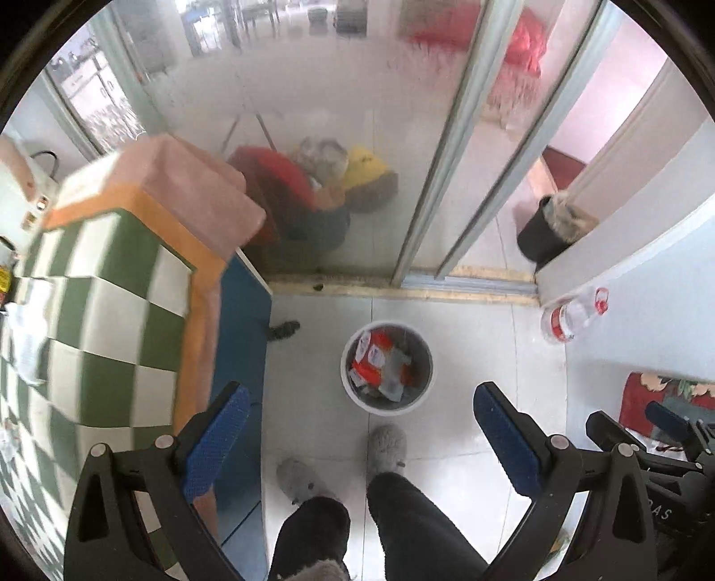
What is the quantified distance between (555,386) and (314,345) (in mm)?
1039

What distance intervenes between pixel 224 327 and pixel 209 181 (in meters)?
0.309

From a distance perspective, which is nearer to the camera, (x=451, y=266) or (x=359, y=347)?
(x=359, y=347)

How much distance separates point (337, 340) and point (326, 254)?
307 mm

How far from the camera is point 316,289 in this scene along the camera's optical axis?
1.029m

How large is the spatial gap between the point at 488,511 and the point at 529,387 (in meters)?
0.546

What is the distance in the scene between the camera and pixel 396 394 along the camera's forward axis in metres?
0.741

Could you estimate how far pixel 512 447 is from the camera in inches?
3.07

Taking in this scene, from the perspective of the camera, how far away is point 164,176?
0.879ft

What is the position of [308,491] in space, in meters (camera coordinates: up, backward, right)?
(-0.648, -0.783, -0.174)

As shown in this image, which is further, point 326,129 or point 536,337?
point 536,337

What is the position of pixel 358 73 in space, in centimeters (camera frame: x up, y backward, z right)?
(33.7, -30.0, 0.0)

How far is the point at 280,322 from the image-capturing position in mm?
985

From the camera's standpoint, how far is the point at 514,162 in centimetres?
45.3

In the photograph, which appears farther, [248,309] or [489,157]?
[248,309]

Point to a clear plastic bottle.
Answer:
(574, 311)

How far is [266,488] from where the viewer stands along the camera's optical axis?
30.63 inches

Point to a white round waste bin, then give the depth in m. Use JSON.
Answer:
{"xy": [387, 405], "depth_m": 0.714}

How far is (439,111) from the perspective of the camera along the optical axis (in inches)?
13.90
